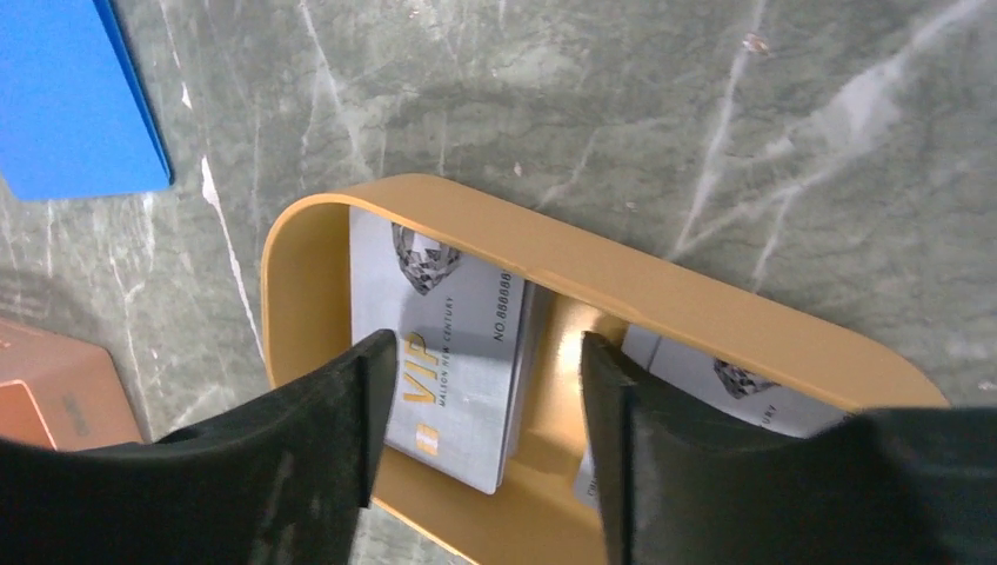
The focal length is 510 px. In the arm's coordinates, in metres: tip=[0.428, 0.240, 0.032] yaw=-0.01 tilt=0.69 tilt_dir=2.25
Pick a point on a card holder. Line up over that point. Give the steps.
Card holder: pixel (528, 524)
Spot straight below the gripper: (488, 344)
Gap right in the image ≈ 0.012 m
Gap up in the image ≈ -0.066 m
Image right, in the arm's axes = (cos(yaw), sin(yaw)) = (cos(-0.01), sin(-0.01)) = (1.000, -0.010)
Image up, in the arm's axes = (-sin(yaw), cos(yaw)) = (0.010, 1.000)
Move = gap right * image right + gap up * image up = 0.012 * (1.000, -0.010) + (-0.066) * (0.010, 1.000) = (0.011, -0.066) m
Target = tip + move = (0.428, 0.240) + (0.011, -0.066) = (0.439, 0.174) m
Distance to move = sqrt(0.011^2 + (-0.066)^2) = 0.067 m
Already lined up (within 0.02 m)? 0.067 >= 0.02, so no
